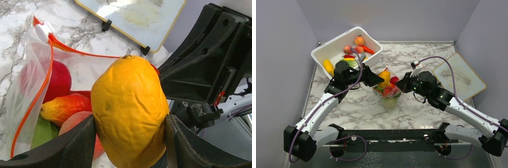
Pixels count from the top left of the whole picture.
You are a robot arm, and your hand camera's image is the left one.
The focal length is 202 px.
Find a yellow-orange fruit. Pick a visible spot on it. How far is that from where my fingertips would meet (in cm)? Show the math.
Where the fingertips would meet: at (130, 118), depth ≈ 14.9 cm
Yellow-orange fruit: at (130, 112), depth ≈ 12.7 cm
Forward = object depth − fingertip depth = 12.7 − 14.9 = -2.2 cm
Right of the fingertips ≈ 0.1 cm
Down from the fingertips ≈ -0.7 cm
Total distance = √(forward² + right² + down²) = √((-2.2)² + 0.1² + (-0.7)²) = 2.3 cm
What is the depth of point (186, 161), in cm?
8.4
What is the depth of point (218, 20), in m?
0.200
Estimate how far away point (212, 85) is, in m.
0.226
